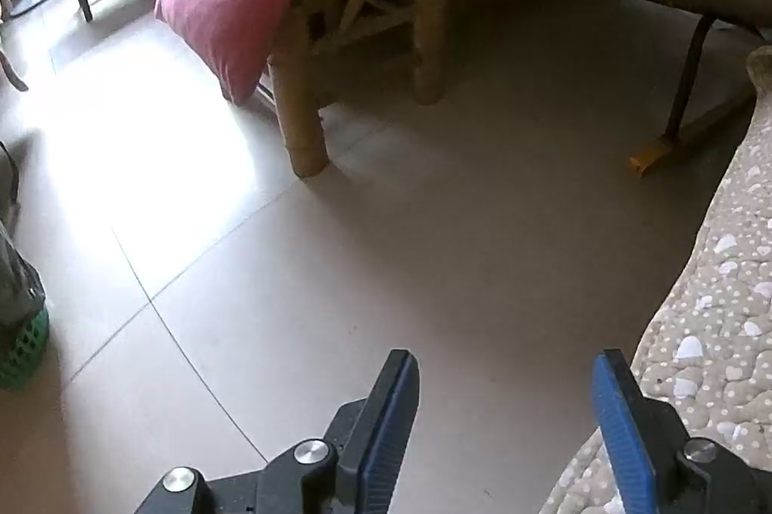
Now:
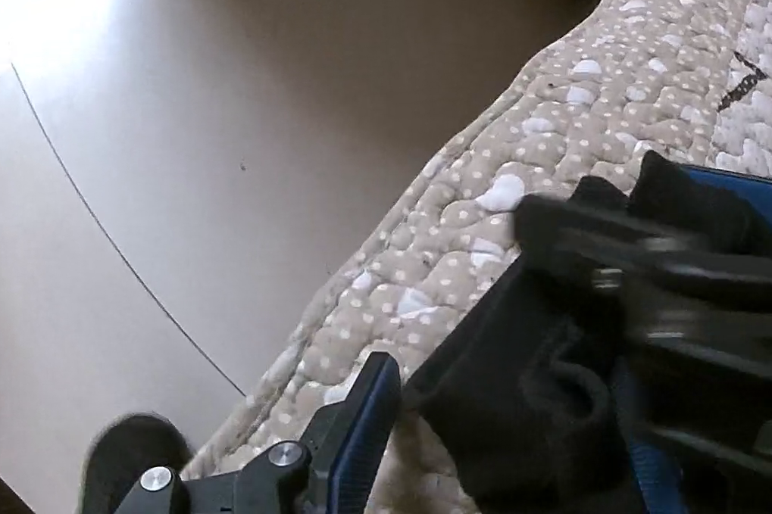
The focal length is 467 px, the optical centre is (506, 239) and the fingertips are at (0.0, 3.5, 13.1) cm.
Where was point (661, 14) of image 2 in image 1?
[751, 253]
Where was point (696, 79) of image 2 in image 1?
out of view
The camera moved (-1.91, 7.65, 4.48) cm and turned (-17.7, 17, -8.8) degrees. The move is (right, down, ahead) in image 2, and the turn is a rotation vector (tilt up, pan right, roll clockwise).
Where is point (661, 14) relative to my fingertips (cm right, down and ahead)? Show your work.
Match in image 1: (751, 253)
Lens distortion: too large to triangulate
Estimated depth ≈ 25.0 cm
Right of the camera ≈ 9.5 cm
Down from the camera ≈ -13.8 cm
Offset = (right, down, depth) − fingertips = (9.5, -13.8, 25.0) − (0.0, 3.5, 13.1) = (9.5, -17.3, 11.9) cm
If I closed now, would that point be between the fingertips? no
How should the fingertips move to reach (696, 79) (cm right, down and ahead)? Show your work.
Match in image 1: out of view, so can't triangulate
Estimated depth ≈ 21.4 cm
Right of the camera ≈ 9.7 cm
Down from the camera ≈ -8.2 cm
Offset = (right, down, depth) − fingertips = (9.7, -8.2, 21.4) − (0.0, 3.5, 13.1) = (9.7, -11.7, 8.3) cm
If I closed now, would that point be between the fingertips? no
